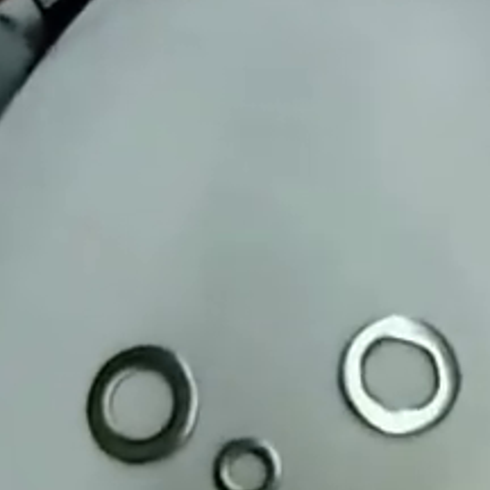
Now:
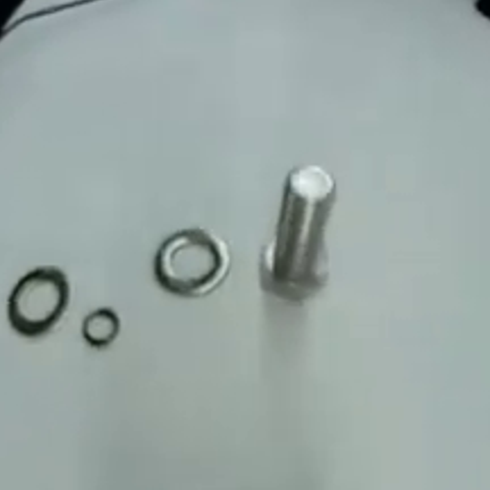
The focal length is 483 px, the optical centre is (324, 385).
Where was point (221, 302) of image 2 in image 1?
[437, 437]
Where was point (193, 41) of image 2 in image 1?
[375, 17]
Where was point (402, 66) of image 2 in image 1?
out of view
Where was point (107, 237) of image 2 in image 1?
[256, 294]
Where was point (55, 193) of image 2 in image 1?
[173, 207]
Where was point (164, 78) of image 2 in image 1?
[340, 57]
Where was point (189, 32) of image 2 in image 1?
[367, 5]
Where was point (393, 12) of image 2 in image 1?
out of view
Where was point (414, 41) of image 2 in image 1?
out of view
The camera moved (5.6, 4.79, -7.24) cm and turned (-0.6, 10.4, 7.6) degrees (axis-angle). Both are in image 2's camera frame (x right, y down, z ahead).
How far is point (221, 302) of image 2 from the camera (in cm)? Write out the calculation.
Match in image 1: (437, 437)
Lens distortion: small
Without the rotation = (437, 437) rotated by (0.6, -10.4, -7.6) degrees = (353, 421)
Shift in x = 353 - 221 = 132 px
Pixels from centre = 353 - 324 = 29 px
Depth = (focal length × move right - pixels from centre × move ahead) / shift = (483 × 5.6 - 29 × (-7.24)) / 132 = (2704.8 - (-209.96)) / 132 = 2914.76 / 132 = 22.1 cm
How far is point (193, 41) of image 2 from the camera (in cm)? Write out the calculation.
Match in image 1: (375, 17)
Lens distortion: too large to triangulate
Depth by eye ≈ 26.0 cm
